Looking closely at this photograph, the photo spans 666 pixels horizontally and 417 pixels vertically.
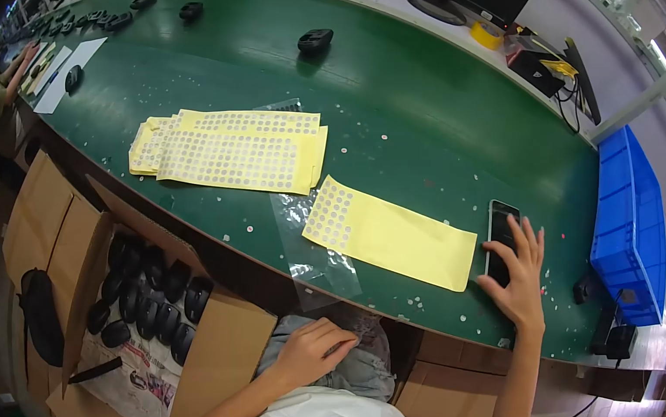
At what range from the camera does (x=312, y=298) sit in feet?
1.092

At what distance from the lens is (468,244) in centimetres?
36.6

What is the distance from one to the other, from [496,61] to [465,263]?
648 mm

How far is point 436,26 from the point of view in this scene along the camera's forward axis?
2.028 feet

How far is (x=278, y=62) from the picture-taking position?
1.564 feet

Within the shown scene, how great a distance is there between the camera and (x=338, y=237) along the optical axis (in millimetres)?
361

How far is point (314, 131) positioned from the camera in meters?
0.409

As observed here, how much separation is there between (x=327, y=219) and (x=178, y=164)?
24.5 centimetres

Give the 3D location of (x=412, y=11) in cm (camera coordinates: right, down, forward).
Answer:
(22.4, -60.6, 62.6)

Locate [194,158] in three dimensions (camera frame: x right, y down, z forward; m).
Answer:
(-0.217, -0.078, 0.372)

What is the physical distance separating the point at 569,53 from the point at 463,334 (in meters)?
0.897

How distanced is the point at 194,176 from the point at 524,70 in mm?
877

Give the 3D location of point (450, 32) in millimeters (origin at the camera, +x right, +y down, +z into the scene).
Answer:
(337, -536, 618)

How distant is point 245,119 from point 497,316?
0.525 metres

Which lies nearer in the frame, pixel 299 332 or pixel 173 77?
pixel 299 332

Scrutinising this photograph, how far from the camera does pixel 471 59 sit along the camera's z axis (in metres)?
0.611

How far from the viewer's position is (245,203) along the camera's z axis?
0.364 meters

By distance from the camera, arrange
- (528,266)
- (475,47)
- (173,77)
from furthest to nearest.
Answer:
(475,47) > (173,77) > (528,266)

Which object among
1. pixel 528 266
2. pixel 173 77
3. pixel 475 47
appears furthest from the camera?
pixel 475 47

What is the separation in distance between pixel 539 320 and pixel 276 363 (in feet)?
1.390

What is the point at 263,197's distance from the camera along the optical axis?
14.61 inches

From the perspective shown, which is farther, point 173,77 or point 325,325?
point 173,77
